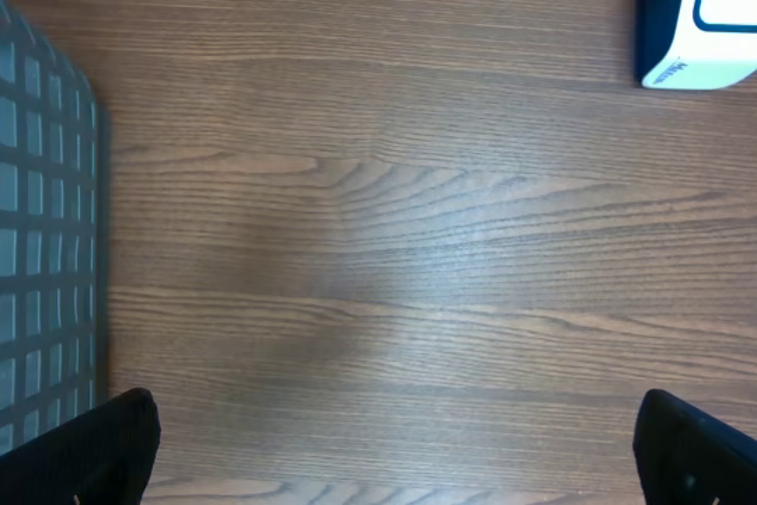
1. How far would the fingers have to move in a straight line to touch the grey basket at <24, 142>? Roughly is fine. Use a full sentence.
Right now, the grey basket at <24, 142> is 29 centimetres from the gripper tips.
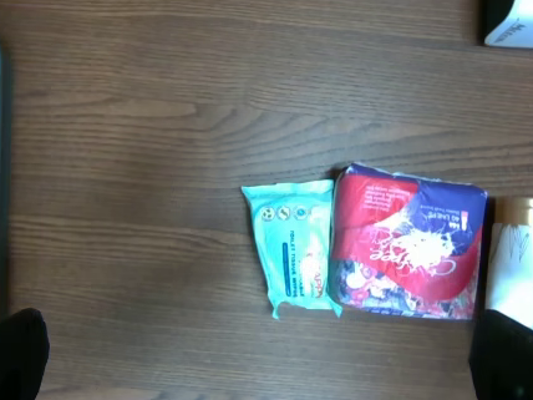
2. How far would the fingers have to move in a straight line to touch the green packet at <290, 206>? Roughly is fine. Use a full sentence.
Right now, the green packet at <290, 206> is 29 centimetres from the gripper tips.
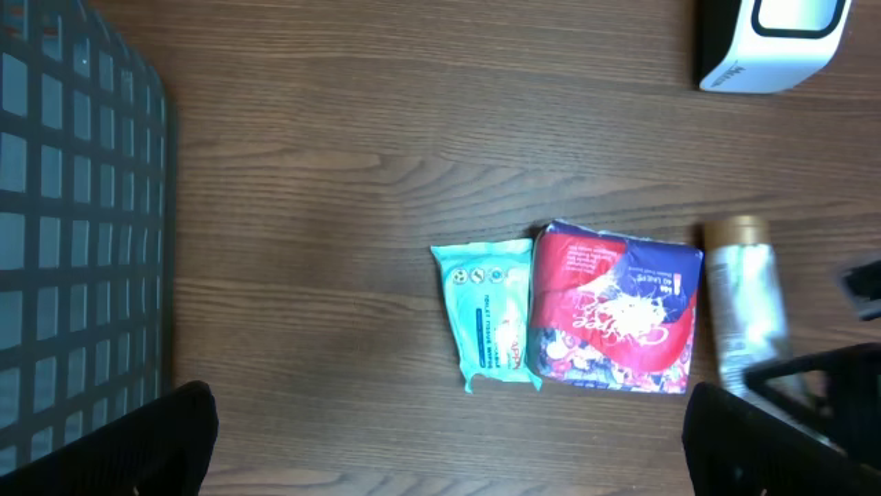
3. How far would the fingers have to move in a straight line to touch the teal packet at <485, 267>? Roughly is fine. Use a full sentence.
Right now, the teal packet at <485, 267> is 29 centimetres from the gripper tips.
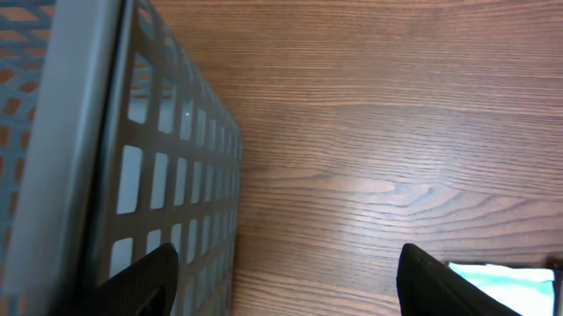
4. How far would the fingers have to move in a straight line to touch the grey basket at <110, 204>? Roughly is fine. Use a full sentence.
Right now, the grey basket at <110, 204> is 6 centimetres from the gripper tips.
